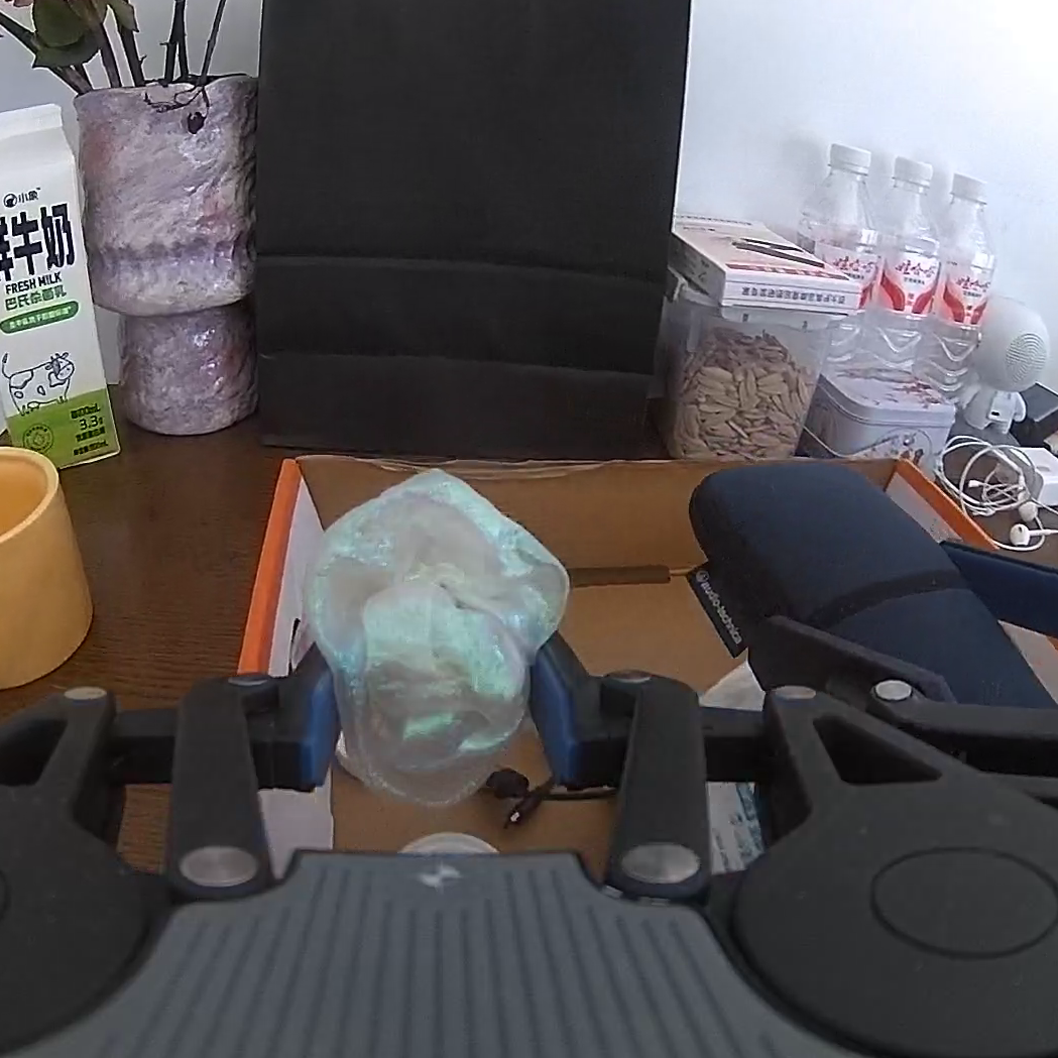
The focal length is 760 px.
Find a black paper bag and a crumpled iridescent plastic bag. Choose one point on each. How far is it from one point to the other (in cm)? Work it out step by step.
Black paper bag: pixel (467, 201), depth: about 42.9 cm
Crumpled iridescent plastic bag: pixel (432, 665), depth: about 12.0 cm
Offset across the image: about 18.8 cm
Depth offset = 42.9 - 12.0 = 30.9 cm
Total distance = sqrt(offset across the image^2 + depth offset^2) = sqrt(18.8^2 + 30.9^2) = 36.2 cm
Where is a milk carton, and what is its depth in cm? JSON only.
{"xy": [38, 285], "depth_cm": 39.9}
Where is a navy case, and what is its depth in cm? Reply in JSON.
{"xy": [838, 583], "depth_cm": 16.5}
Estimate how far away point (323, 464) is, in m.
0.34
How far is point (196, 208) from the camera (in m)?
0.42
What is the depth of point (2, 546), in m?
0.27
